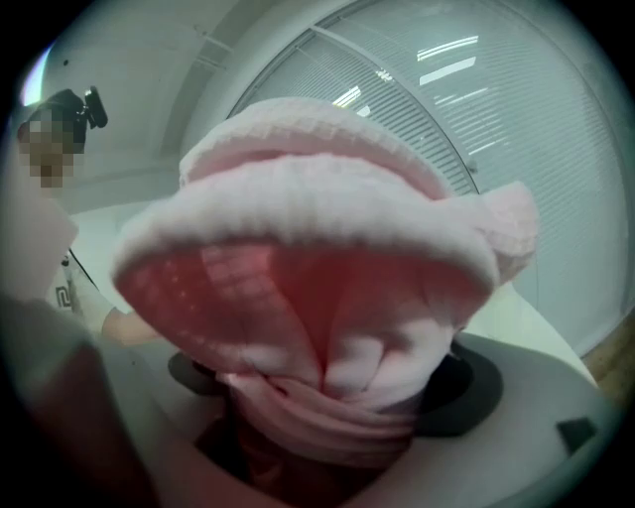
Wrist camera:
**Question:** How far back from the lens is the spot at (x=436, y=142)?
**Answer:** 35 centimetres

**Question:** Does the spot at (x=448, y=167) lie beyond 20 centimetres of the camera? Write 1 for yes and 0 for no.
**Answer:** 1

